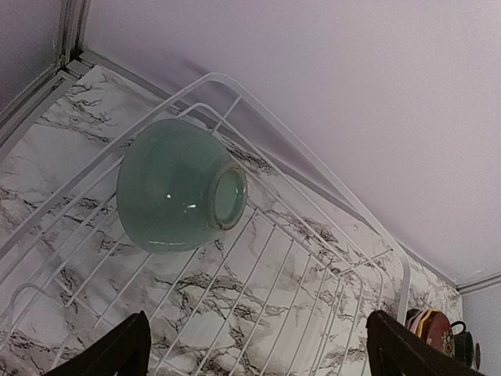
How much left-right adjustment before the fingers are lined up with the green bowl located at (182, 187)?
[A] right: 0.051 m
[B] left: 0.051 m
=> [B] left: 0.051 m
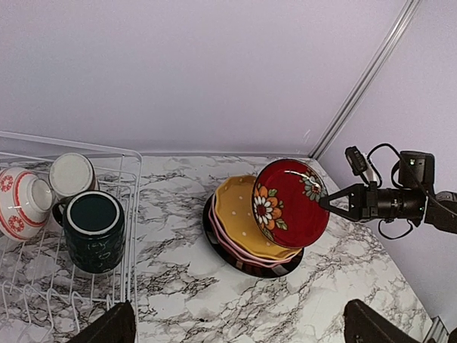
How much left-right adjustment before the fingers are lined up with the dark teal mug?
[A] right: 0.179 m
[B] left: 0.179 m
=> [B] left: 0.179 m
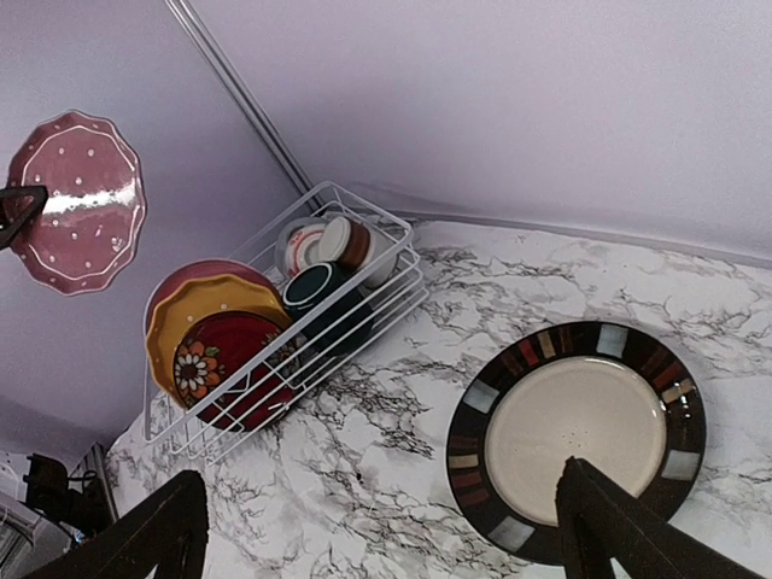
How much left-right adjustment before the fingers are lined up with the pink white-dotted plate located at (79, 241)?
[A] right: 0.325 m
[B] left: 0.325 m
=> [B] left: 0.325 m
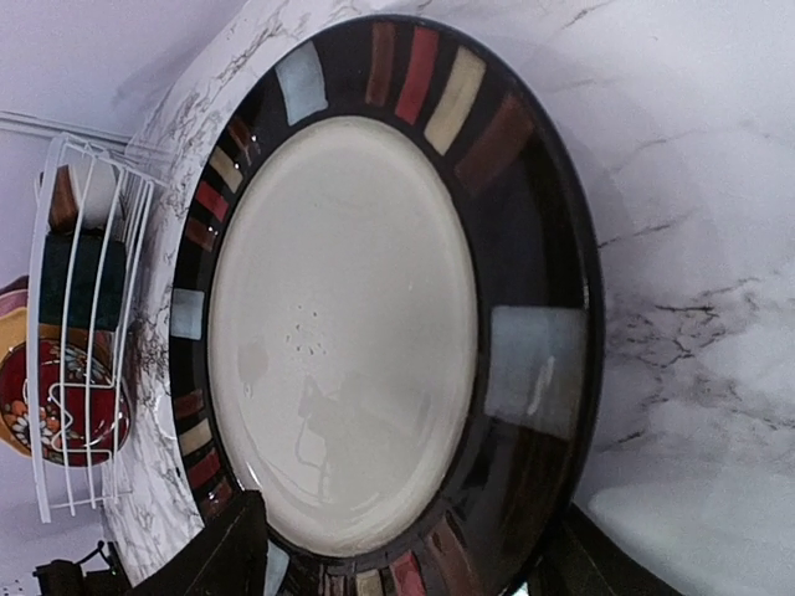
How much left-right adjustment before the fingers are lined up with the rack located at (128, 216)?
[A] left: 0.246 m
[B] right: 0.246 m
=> [A] left: 0.246 m
